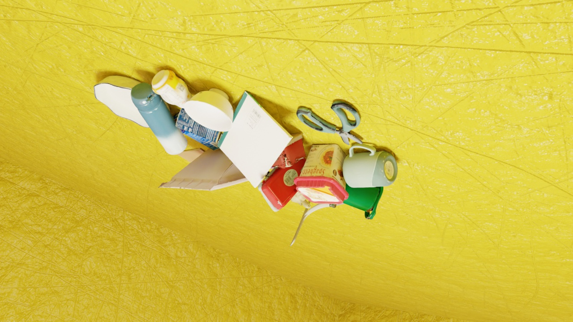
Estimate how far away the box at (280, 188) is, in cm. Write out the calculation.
Endpoints: (303, 159), (267, 202)
Actual size ≈ 14.3 cm
Apparent size = sqrt((303 - 267)^2 + (202 - 159)^2) = 56 px
Focal length ≈ 410 px
Distance = focal length * actual size / apparent size = 410 * 14.3 / 56 = 104.7 cm
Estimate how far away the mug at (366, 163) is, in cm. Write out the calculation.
Endpoints: (342, 165), (397, 165)
Actual size ≈ 12.8 cm
Apparent size = 397 - 342 = 55 px
Distance = focal length * actual size / apparent size = 410 * 12.8 / 55 = 95.4 cm
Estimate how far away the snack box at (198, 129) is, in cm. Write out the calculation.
Endpoints: (174, 117), (217, 143)
Actual size ≈ 14.3 cm
Apparent size = sqrt((217 - 174)^2 + (143 - 117)^2) = 50 px
Distance = focal length * actual size / apparent size = 410 * 14.3 / 50 = 117.3 cm
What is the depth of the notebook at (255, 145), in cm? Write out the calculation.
Endpoints: (245, 91), (256, 186)
Actual size ≈ 22.6 cm
Apparent size = sqrt((256 - 245)^2 + (186 - 91)^2) = 96 px
Distance = focal length * actual size / apparent size = 410 * 22.6 / 96 = 96.5 cm
